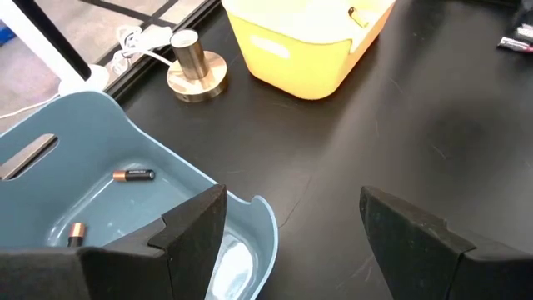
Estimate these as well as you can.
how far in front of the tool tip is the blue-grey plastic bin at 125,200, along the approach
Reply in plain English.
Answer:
Only counting the approach direction, the blue-grey plastic bin at 125,200 is forward of the fingertip plane by 216 mm.
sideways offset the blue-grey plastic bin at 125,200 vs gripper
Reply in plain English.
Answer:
The left/right gap between the gripper fingers and the blue-grey plastic bin at 125,200 measures 202 mm to the left.
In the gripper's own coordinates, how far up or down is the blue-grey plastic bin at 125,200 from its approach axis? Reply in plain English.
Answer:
The TCP, moving up or down in gripper coordinates to center on the blue-grey plastic bin at 125,200, needs to go 125 mm down.
